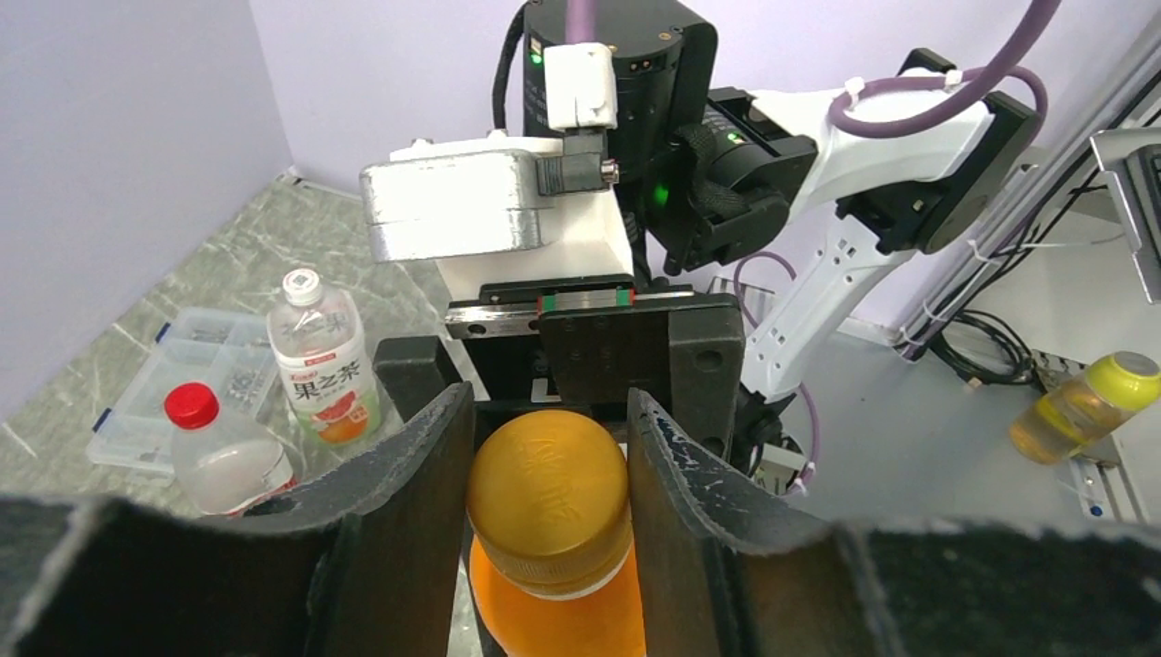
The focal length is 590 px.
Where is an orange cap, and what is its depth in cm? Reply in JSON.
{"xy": [548, 507], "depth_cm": 13.2}
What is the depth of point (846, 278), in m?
0.495
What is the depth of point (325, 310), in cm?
53.0
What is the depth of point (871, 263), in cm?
47.5
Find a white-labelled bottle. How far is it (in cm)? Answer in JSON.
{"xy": [322, 363], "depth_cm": 53.7}
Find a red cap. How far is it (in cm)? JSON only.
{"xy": [192, 404], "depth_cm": 42.0}
